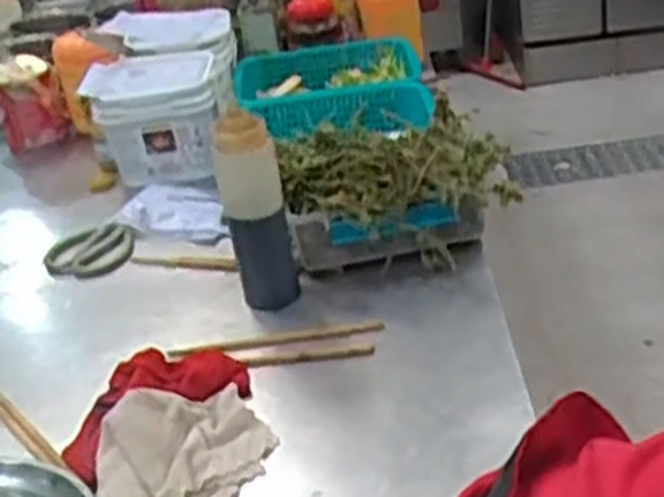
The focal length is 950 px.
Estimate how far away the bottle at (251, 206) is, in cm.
105.5
